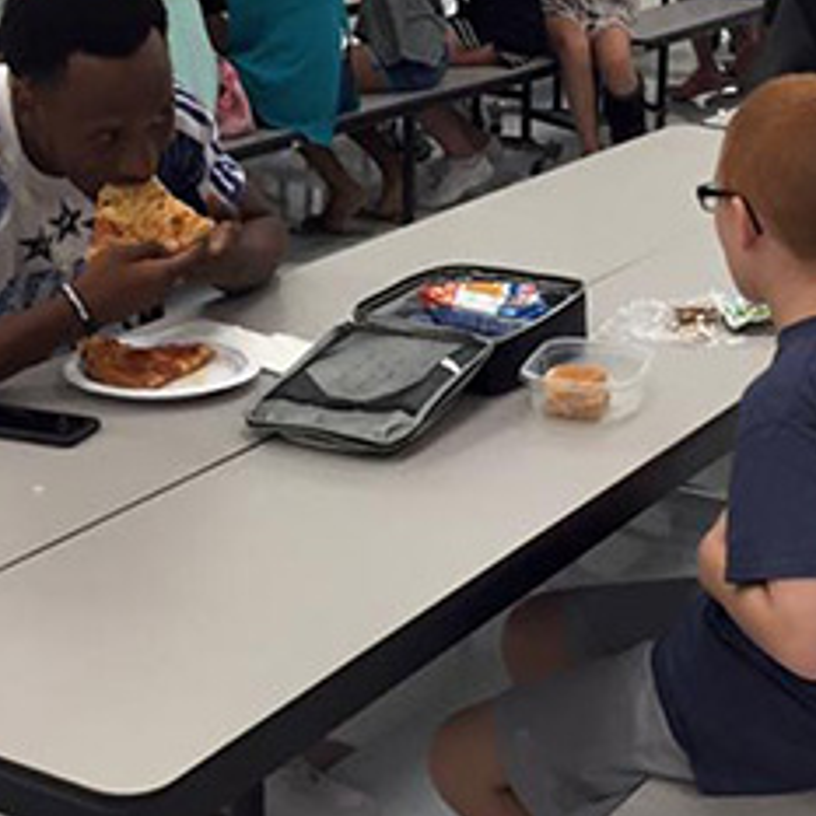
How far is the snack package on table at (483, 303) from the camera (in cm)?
265.0
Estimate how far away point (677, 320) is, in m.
2.83
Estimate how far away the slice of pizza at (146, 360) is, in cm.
254.1
